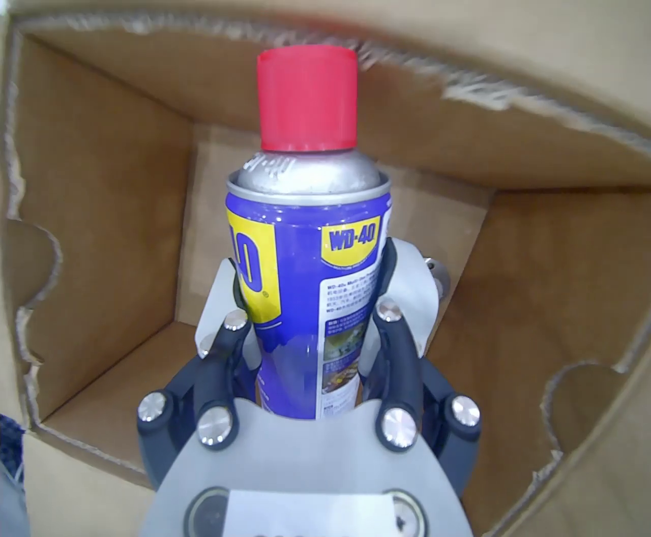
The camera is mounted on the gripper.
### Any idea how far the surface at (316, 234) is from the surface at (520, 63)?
~7.9 centimeters

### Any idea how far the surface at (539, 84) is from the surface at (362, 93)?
~6.3 centimeters

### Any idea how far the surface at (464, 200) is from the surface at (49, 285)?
~32.1 centimeters

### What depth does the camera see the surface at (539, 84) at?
~6.7 centimeters

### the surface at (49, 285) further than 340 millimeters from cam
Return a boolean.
false

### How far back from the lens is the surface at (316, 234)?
~7.5 centimeters

